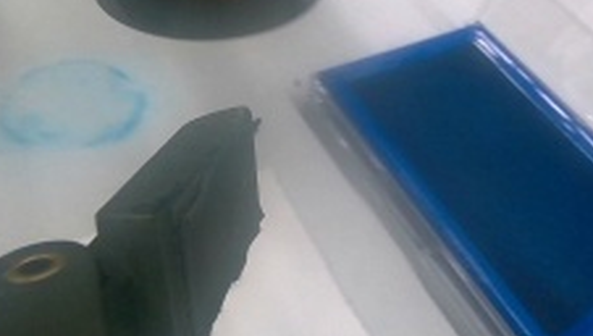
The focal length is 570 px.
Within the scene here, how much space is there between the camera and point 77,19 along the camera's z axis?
253mm

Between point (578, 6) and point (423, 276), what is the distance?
0.645 ft

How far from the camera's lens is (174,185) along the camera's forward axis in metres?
0.077

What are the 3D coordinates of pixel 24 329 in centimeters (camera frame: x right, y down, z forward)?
(-2.6, 1.6, 6.3)

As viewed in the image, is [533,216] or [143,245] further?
[533,216]

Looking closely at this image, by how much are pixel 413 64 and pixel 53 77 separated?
13.9 cm

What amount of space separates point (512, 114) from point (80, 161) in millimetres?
159

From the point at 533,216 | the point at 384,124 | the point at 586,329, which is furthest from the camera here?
the point at 384,124

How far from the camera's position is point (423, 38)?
0.263m

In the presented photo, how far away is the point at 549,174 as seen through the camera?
0.643 feet

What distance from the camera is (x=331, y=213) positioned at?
20.0 centimetres

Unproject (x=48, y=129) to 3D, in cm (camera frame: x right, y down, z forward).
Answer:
(-8.6, -1.4, 21.7)

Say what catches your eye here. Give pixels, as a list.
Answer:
- faint ring [72, 101]

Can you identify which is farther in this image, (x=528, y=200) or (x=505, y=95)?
(x=505, y=95)

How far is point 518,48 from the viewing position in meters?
0.262

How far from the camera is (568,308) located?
165 mm

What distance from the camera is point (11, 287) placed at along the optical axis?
2.72 inches

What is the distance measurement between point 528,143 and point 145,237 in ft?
0.561
